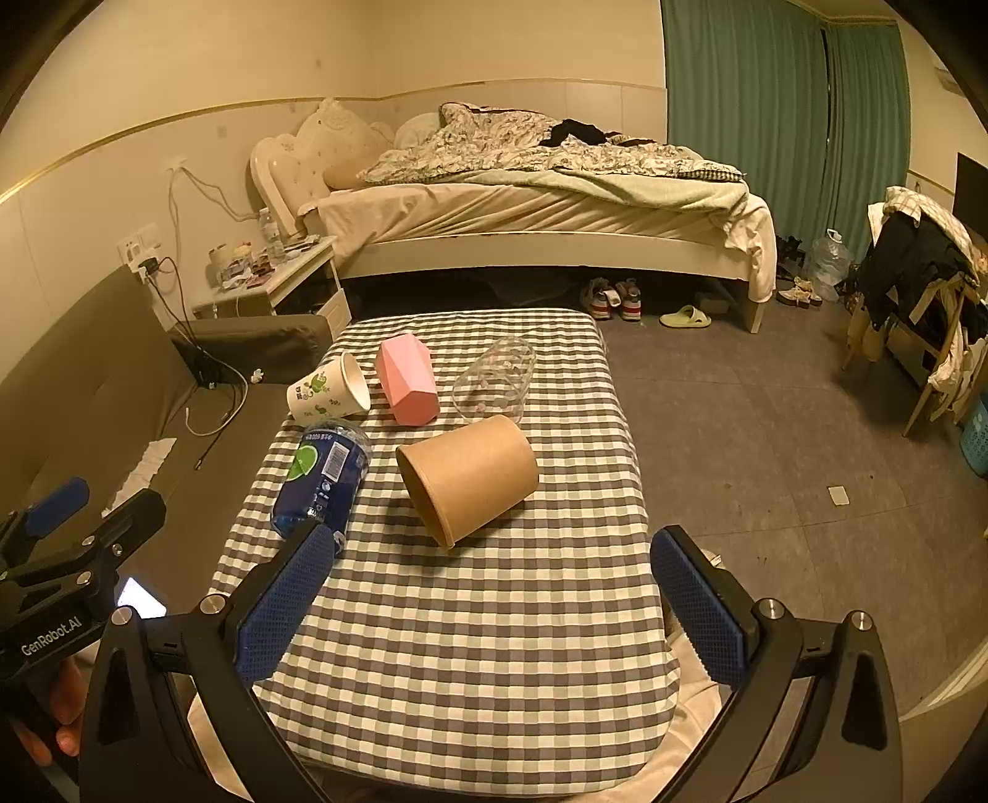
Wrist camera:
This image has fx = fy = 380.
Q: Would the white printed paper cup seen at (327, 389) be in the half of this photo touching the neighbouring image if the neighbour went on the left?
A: Yes.
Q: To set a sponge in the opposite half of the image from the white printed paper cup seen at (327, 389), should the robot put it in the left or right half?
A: Right.
